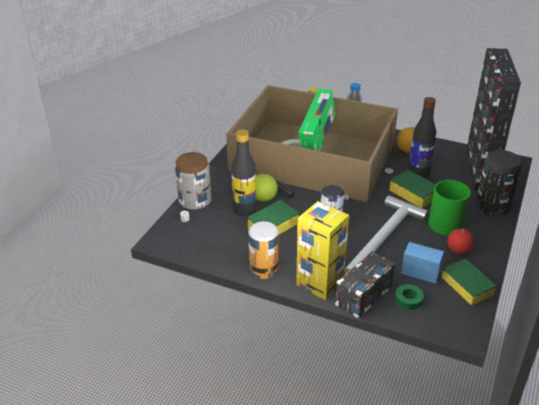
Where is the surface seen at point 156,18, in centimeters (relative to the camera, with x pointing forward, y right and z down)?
(423.4, -70.4, -113.9)

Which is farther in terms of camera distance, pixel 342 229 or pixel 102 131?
pixel 102 131

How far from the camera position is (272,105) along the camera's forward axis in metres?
2.080

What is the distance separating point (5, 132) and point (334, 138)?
1390 mm

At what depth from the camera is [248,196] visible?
170.6 centimetres

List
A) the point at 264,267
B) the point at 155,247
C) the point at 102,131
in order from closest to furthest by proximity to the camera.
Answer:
1. the point at 264,267
2. the point at 155,247
3. the point at 102,131

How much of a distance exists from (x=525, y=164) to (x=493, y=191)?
11.73 inches

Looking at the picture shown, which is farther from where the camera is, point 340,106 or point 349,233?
point 340,106

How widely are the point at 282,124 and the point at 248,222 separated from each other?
0.508 metres

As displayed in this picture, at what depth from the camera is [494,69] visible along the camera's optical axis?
1.677 meters

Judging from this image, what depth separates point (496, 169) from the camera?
1656 millimetres

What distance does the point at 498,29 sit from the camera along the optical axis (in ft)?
14.617

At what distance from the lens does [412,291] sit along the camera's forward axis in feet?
4.941

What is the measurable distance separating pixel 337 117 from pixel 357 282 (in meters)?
0.708

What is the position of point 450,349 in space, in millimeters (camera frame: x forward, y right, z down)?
(1398, 371, 302)

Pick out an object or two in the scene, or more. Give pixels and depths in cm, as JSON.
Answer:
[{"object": "mug", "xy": [448, 210], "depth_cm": 163.5}]

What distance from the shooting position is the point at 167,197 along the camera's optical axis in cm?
301.8

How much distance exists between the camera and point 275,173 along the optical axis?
1.847 metres
